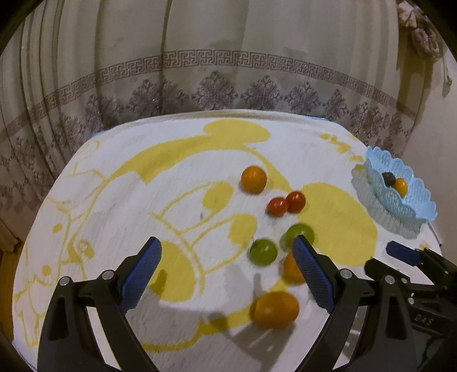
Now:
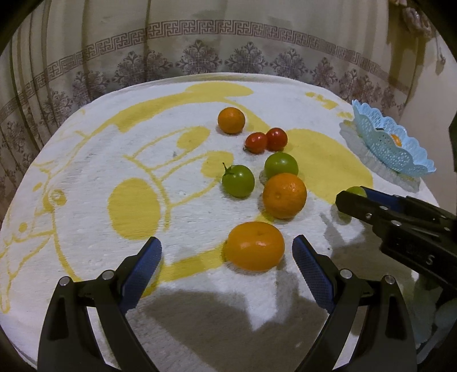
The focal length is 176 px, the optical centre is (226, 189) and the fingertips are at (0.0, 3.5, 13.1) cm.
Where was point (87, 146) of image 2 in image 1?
[108, 193]
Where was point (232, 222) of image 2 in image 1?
[257, 287]
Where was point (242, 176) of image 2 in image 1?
[267, 249]
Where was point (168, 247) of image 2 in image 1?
[203, 309]
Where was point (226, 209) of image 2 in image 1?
[252, 275]
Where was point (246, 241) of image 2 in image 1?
[269, 305]
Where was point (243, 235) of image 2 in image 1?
[267, 301]
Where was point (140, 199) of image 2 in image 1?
[173, 263]
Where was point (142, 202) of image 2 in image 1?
[176, 266]
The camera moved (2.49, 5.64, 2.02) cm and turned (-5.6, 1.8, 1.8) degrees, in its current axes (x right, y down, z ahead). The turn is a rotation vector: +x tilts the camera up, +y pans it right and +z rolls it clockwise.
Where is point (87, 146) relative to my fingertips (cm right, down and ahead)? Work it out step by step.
In image 1: (108, 193)
Lens distortion: too large to triangulate
Estimated depth: about 20.4 cm
Right of the camera: about -21.7 cm
Down from the camera: about -6.5 cm
From the fingertips = (right, down, depth) - fingertips = (-21.7, -6.5, 20.4) - (0.0, 3.5, 13.1) = (-21.7, -10.0, 7.3) cm
Would closing now pinch that exact spot? no
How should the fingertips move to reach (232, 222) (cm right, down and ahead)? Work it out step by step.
In image 1: (257, 287)
Lens distortion: too large to triangulate
Estimated depth: about 15.1 cm
Right of the camera = (x - centre x) * depth / focal length = (232 - 226) * 15.1 / 176 = 0.5 cm
Down from the camera = (y - centre y) * depth / focal length = (222 - 189) * 15.1 / 176 = 2.8 cm
From the fingertips = (right, down, depth) - fingertips = (0.5, 2.8, 15.1) - (0.0, 3.5, 13.1) = (0.5, -0.7, 2.0) cm
Would closing now pinch that exact spot? no
